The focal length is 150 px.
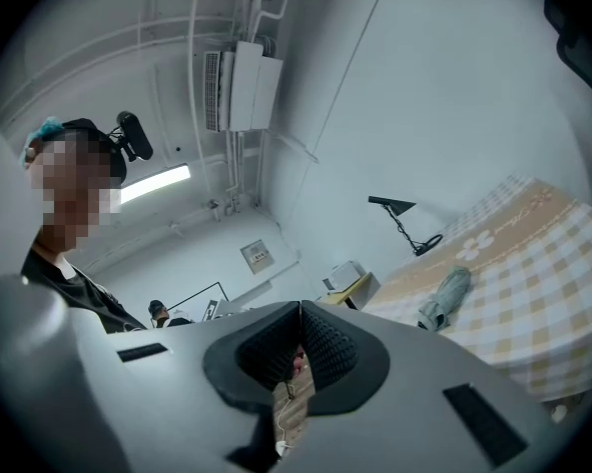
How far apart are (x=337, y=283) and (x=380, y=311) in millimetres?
866

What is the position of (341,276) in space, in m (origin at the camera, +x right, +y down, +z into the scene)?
(0.448, 0.406, 1.459)

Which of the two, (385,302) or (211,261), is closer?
(385,302)

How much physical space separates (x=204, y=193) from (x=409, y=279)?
8.208 ft

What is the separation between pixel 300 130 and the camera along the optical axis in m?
1.307

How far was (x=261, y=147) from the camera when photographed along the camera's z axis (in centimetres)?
175.4

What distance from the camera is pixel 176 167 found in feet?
3.993

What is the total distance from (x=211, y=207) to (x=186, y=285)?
1.248 m

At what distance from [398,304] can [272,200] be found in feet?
7.336

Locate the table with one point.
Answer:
[542,272]

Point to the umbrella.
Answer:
[443,298]

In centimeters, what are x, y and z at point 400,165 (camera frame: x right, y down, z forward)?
(69.2, -46.8, 81.6)

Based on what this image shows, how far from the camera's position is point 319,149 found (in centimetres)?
126.4

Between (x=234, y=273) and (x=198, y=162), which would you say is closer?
(x=198, y=162)

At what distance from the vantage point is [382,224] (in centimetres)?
113.8

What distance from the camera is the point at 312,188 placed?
1.590 metres

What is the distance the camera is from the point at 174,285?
192.5cm

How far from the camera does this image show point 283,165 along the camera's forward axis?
1.763m

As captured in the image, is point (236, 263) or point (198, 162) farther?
point (236, 263)
